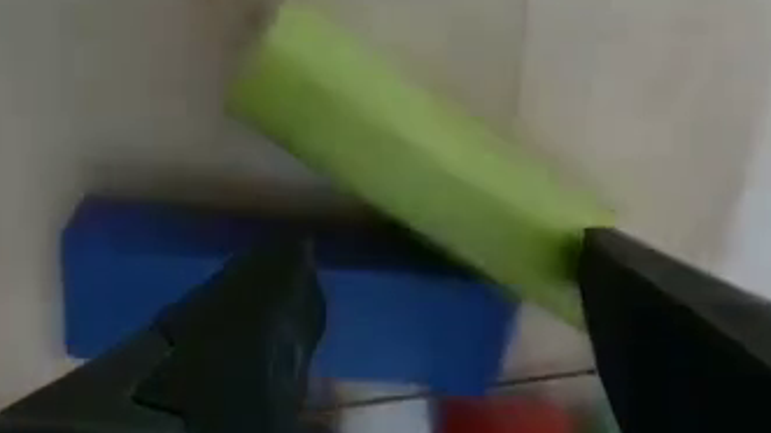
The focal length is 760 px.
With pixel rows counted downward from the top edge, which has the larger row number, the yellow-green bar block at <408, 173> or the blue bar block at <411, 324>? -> The blue bar block
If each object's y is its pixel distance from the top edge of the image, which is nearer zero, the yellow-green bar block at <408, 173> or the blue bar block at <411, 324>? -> The yellow-green bar block
